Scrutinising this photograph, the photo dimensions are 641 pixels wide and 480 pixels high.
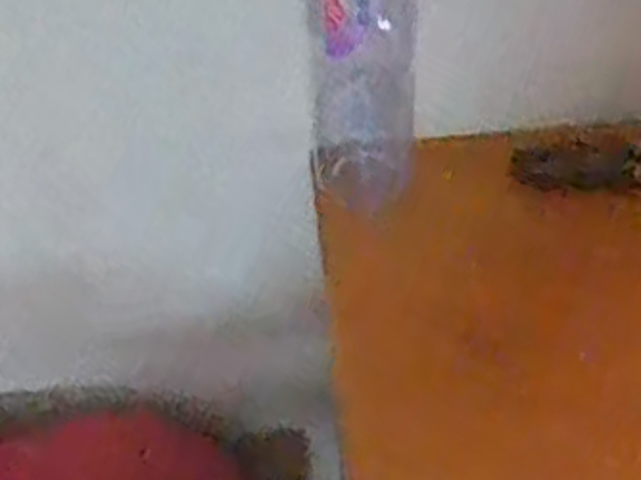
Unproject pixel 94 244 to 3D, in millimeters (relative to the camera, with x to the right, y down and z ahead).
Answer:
(-156, 3, 773)

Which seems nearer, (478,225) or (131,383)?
(478,225)

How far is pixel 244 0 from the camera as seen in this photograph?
621 mm

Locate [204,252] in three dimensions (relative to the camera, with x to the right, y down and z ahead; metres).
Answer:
(-0.082, 0.009, 0.783)

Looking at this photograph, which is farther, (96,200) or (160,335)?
(160,335)

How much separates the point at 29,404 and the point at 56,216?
0.190m

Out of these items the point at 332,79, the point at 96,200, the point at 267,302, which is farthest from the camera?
the point at 267,302

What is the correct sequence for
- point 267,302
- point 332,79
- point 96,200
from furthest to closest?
point 267,302, point 96,200, point 332,79

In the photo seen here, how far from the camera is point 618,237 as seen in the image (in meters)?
0.736

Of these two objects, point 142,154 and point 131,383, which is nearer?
point 142,154

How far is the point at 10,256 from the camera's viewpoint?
0.775 m

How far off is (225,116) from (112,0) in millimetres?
98

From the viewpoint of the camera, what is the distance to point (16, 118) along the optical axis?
0.692m

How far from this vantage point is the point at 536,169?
0.719 metres

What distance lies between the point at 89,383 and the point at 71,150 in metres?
0.235

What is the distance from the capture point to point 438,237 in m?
0.750

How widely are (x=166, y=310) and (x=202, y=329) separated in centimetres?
3.4

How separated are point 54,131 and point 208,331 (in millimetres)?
220

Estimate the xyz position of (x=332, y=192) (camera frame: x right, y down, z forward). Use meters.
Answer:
(0.008, -0.031, 0.724)

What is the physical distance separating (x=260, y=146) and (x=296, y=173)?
3.2 cm

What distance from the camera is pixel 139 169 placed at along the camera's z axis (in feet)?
2.372

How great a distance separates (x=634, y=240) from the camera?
0.737 metres

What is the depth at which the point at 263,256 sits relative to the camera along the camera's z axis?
78.8cm
